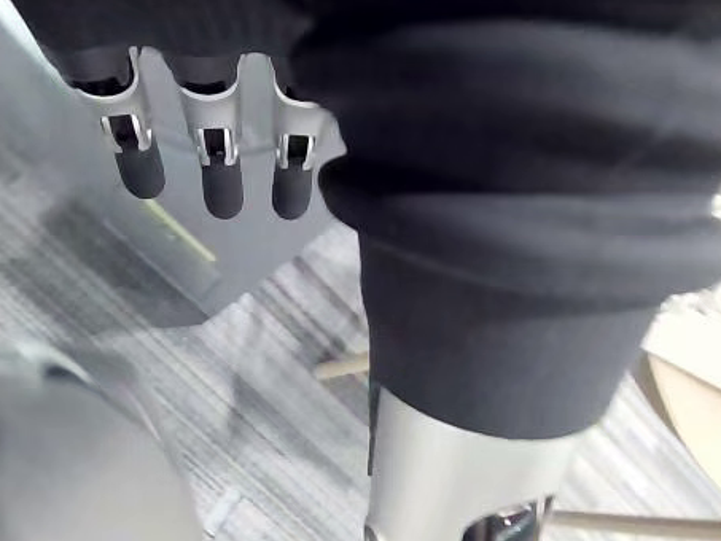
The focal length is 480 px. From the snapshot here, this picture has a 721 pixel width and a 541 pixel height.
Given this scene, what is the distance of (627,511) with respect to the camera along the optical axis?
36.46 inches

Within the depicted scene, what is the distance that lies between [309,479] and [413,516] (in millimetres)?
587

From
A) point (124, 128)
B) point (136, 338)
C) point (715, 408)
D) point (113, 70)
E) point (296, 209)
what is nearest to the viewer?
point (113, 70)

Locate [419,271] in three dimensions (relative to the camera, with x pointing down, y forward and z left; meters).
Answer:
(0.000, 0.070, -0.008)

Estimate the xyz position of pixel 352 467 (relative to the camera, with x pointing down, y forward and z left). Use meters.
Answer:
(0.275, 0.670, 0.012)

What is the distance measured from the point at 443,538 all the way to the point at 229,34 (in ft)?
0.33

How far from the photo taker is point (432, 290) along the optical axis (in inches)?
2.80

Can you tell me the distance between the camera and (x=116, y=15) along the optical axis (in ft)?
0.24

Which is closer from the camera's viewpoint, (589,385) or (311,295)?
(589,385)

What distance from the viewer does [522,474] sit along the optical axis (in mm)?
87

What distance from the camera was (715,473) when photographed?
0.38 meters

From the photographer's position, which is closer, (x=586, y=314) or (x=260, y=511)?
(x=586, y=314)

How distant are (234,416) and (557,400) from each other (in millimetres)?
584

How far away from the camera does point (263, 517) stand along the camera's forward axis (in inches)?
23.14

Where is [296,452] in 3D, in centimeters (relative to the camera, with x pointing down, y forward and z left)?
(24.3, 63.3, 8.6)

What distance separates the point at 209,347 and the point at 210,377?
39 mm

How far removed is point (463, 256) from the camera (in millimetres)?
63

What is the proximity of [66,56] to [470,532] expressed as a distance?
0.393ft

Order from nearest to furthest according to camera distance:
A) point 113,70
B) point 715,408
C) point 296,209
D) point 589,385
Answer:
point 589,385 < point 113,70 < point 296,209 < point 715,408

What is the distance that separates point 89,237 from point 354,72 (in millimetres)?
610

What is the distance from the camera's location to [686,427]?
367 mm

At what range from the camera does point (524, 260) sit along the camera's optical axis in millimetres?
61
